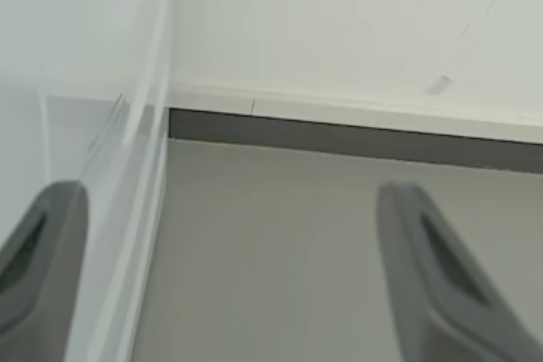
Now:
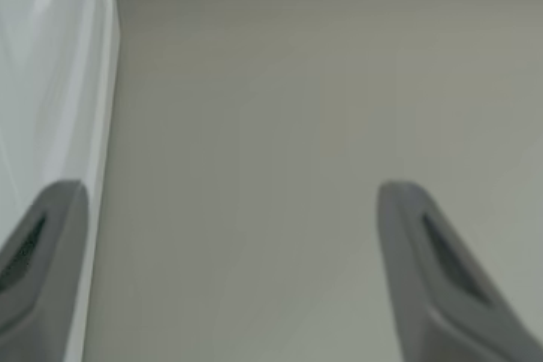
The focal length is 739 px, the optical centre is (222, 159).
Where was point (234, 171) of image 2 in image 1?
[267, 344]
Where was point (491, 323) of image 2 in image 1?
on the gripper
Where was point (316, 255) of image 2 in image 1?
out of view
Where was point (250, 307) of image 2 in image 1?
out of view
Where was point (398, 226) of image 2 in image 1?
on the gripper
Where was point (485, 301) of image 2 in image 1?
on the gripper
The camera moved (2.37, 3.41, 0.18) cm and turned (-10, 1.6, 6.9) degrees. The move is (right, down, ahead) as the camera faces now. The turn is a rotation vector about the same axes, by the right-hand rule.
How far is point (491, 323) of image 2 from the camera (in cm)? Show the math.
In image 1: it moves with the camera, so can't triangulate
Depth ≈ 8.4 cm
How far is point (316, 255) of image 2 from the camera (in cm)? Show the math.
In image 1: out of view, so can't triangulate
Depth ≈ 61.5 cm
